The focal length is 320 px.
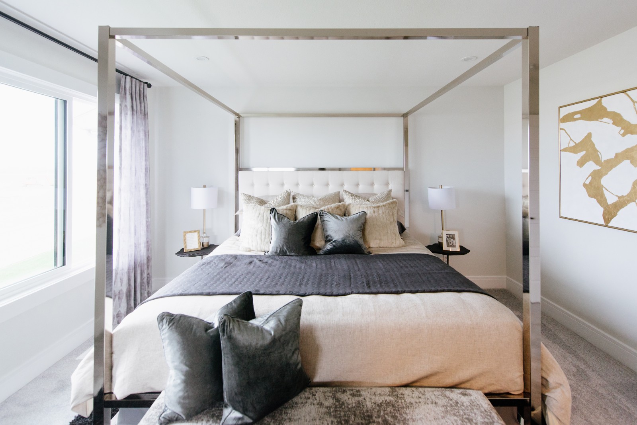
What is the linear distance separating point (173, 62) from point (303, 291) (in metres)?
2.45

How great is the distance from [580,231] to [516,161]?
1.02m

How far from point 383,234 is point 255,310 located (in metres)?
1.49

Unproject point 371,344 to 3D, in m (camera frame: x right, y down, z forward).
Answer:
(0.23, 0.57, 1.41)

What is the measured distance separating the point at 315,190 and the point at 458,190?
164cm

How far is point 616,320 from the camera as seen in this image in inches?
94.9

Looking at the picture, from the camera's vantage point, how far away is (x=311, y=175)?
3.55 m

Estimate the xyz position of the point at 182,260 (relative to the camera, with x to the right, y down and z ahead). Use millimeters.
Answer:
(-1556, 555, 3727)

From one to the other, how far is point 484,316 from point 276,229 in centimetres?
155

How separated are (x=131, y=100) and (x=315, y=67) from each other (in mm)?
1802

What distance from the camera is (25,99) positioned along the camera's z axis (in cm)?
232

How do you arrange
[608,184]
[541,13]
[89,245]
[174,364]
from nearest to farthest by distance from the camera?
[174,364] → [541,13] → [608,184] → [89,245]

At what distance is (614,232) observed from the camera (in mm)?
2441

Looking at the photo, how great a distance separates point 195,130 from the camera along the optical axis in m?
3.67

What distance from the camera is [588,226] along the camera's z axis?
2658 millimetres

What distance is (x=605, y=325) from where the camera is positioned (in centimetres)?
250

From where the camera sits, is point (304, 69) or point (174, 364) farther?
point (304, 69)

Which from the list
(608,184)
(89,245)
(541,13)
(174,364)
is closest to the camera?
(174,364)

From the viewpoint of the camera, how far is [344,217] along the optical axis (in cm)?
261

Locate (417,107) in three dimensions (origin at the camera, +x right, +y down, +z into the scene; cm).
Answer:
(98, -104, 319)

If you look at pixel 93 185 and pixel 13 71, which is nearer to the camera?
pixel 13 71

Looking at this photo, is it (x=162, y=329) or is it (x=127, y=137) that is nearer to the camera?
(x=162, y=329)

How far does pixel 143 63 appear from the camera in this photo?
293 cm
